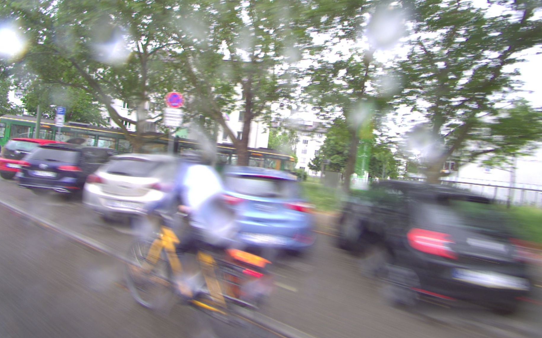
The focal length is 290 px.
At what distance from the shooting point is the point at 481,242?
3384mm

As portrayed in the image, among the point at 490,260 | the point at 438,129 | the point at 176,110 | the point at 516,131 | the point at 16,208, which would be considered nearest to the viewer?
the point at 490,260

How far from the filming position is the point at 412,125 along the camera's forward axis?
1887 cm

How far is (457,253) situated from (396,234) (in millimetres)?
666

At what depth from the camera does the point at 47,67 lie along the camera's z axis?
2085 cm

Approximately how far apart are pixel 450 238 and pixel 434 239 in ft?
0.55

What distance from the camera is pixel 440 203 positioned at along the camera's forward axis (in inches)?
147

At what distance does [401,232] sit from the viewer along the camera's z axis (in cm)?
376

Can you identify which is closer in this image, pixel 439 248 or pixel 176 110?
pixel 439 248

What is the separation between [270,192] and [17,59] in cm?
2400

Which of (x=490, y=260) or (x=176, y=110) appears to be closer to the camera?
(x=490, y=260)

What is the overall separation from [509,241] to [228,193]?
3330 millimetres

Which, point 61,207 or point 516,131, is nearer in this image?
point 61,207

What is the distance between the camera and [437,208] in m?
3.66

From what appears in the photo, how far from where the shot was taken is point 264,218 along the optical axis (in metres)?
4.51

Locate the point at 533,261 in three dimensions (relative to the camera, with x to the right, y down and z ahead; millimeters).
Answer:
(3106, 1056, 3492)

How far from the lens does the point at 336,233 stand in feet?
20.5

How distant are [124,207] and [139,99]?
22626 mm

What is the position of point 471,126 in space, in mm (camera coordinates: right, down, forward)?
(8004, -1620, 11883)

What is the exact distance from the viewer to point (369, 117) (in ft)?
25.2

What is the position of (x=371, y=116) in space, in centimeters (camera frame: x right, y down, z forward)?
(266, -134, 782)

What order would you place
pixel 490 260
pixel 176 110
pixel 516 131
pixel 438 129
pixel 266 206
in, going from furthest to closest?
1. pixel 516 131
2. pixel 438 129
3. pixel 176 110
4. pixel 266 206
5. pixel 490 260

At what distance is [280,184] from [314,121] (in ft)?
58.3
